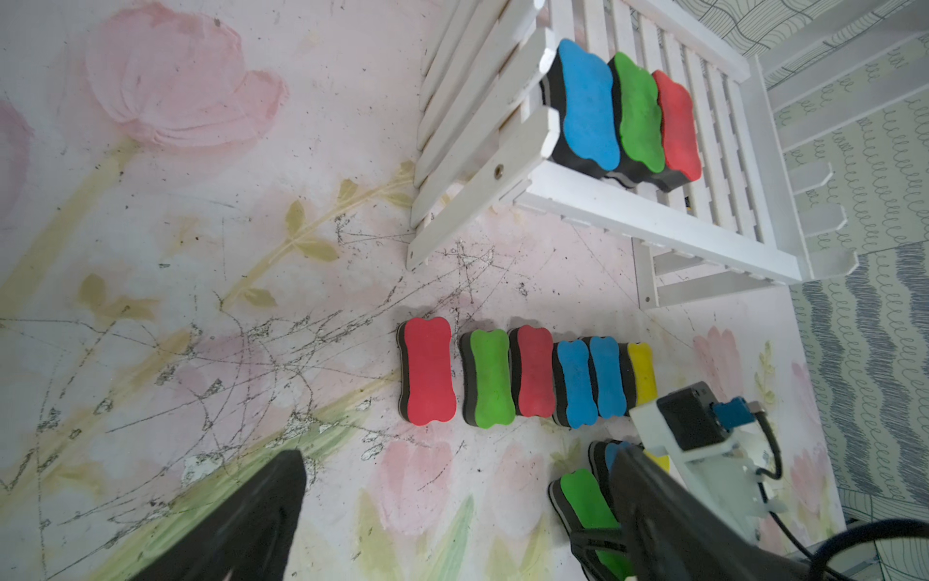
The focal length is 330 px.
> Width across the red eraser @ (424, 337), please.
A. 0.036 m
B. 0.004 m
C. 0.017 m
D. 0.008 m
A.
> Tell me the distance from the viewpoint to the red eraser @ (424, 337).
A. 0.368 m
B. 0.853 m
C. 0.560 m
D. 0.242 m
D.
